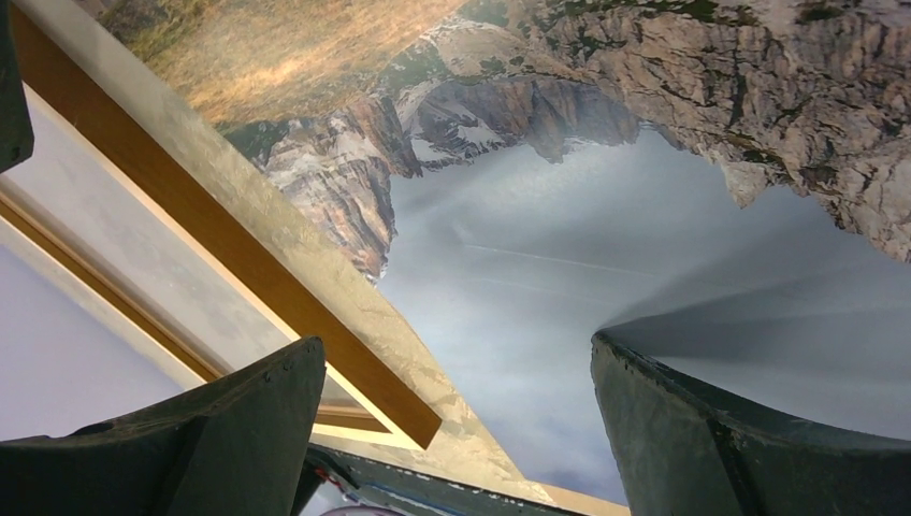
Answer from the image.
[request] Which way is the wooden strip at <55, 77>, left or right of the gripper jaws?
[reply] I'm going with left.
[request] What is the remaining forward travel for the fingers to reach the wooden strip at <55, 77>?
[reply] 0.10 m ahead.
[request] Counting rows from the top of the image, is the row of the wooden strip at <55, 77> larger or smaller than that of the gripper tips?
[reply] The row number is smaller for the wooden strip at <55, 77>.
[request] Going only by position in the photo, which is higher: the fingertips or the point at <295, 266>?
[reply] The point at <295, 266> is higher in the photo.
